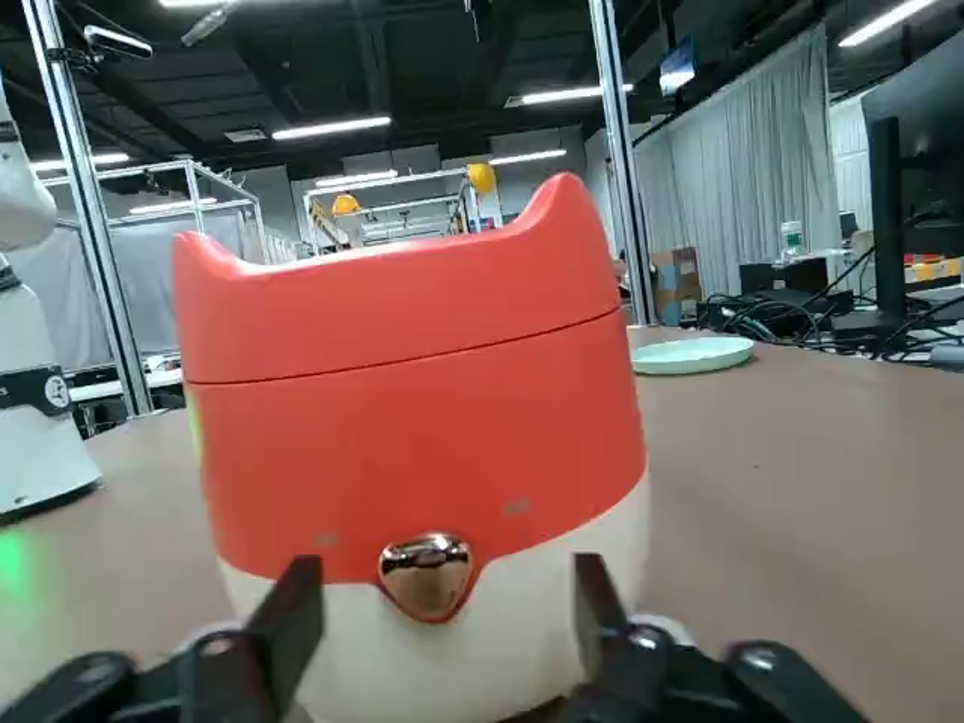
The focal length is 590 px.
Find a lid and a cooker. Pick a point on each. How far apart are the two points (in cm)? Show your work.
Lid: pixel (405, 303), depth ≈ 15.7 cm
Cooker: pixel (454, 633), depth ≈ 17.3 cm
Gap in the image plane ≈ 9.7 cm
Depth gap = 17.3 - 15.7 = 1.6 cm
Total distance = sqrt(gap in the image plane^2 + depth gap^2) = sqrt(9.7^2 + 1.6^2) = 9.8 cm
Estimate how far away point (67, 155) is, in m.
1.189
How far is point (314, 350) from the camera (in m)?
0.158
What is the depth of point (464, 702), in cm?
18.3
